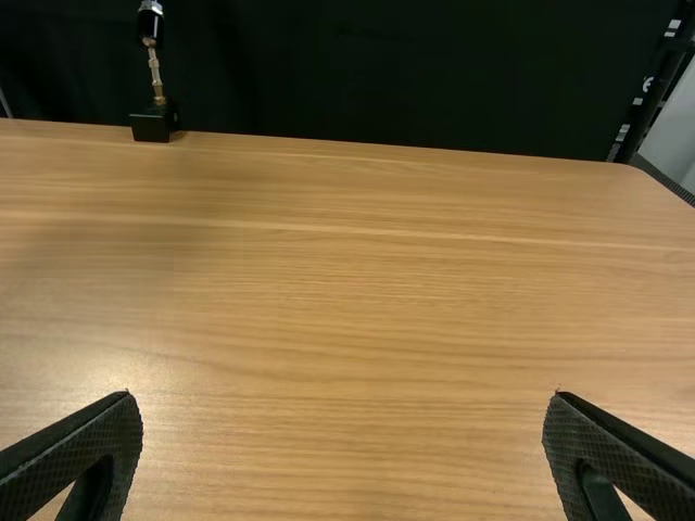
(1) How far off is the spot at (348, 341) from the spot at (211, 369) (cm)? Just the number.
Solution: 9.5
(2) depth from camera for the spot at (163, 450)
In cm, please. Just the number.
Solution: 22.8
(3) From the spot at (571, 253), how far is the spot at (289, 105) (cm)? Just the number.
Solution: 55.1
(4) How much distance lies between the spot at (129, 227) and the spot at (623, 74), point to point (cm)? Just the number.
Solution: 85.7
(5) The spot at (289, 105) vs the spot at (571, 253): is the first one farther from the camera? (yes/no)
Solution: yes
(6) How far into the scene is the spot at (348, 341), counting from the camera (cm)? Just the number.
Solution: 30.3
(7) Work out how far the spot at (211, 369) is from the camera's viewpoint. In cm, please. Just the number.
Solution: 27.3
(8) Which is the more faraway one, the spot at (623, 74) or the spot at (129, 227)?
Solution: spot at (623, 74)
